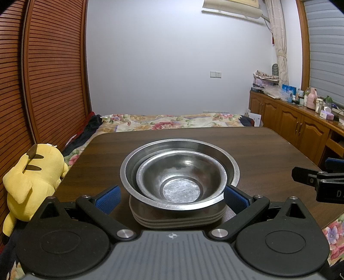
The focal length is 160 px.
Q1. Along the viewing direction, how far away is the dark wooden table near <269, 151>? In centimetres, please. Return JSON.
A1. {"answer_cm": 41.4}

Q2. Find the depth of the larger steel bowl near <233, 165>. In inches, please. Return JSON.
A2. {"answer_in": 9.1}

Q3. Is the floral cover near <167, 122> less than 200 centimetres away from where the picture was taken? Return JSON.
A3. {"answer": true}

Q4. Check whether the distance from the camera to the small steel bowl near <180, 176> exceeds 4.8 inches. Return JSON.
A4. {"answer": true}

